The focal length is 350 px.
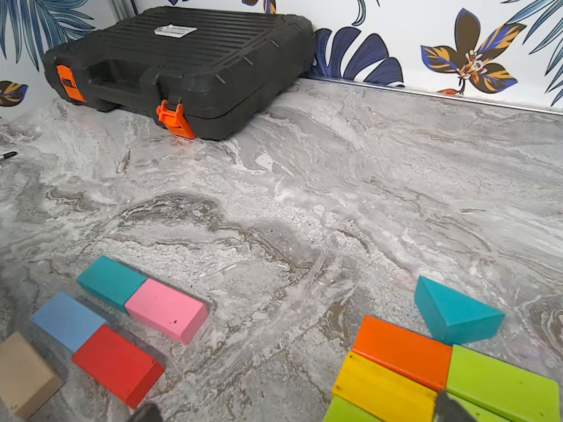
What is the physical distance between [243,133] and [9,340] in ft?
1.072

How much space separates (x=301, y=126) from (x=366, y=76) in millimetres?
195

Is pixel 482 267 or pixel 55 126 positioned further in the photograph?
pixel 55 126

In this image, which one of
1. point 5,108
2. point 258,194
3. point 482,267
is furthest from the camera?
point 5,108

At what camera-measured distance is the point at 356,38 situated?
1.898ft

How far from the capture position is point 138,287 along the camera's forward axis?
0.295m

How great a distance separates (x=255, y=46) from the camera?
511 mm

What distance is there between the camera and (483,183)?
358 millimetres

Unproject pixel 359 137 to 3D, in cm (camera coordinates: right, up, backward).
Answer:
(10.3, 8.8, -45.0)

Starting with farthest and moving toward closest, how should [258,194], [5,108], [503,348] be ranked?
[5,108], [258,194], [503,348]

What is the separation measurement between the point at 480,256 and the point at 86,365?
0.319 m

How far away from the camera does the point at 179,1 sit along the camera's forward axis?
741 millimetres

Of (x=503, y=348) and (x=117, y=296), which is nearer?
(x=503, y=348)

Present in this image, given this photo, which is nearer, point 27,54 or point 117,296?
point 117,296

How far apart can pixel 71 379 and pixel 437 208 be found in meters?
0.340

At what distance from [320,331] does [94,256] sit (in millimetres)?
232

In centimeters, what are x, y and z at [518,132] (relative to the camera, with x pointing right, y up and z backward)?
(29.4, 9.0, -41.7)

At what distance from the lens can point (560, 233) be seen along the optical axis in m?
0.297

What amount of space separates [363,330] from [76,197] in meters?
0.361

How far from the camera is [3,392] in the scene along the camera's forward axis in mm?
246

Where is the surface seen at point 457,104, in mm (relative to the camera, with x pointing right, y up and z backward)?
(251, 141, -486)

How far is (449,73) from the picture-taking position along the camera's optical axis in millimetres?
525

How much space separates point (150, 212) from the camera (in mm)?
388
